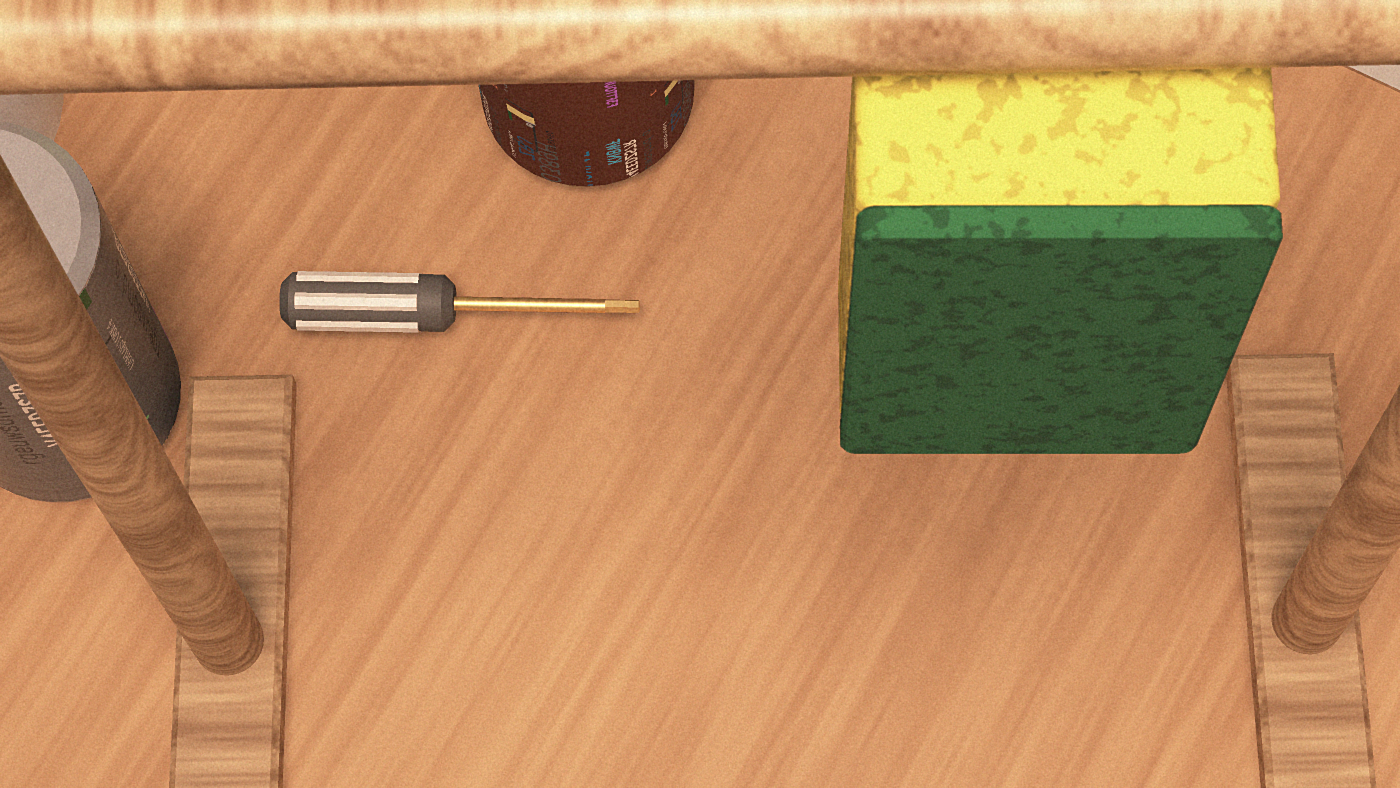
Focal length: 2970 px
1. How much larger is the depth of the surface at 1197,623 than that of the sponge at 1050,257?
13.5 inches
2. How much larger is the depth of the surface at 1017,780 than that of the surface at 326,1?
13.5 inches
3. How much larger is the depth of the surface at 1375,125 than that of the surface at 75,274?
5.6 inches
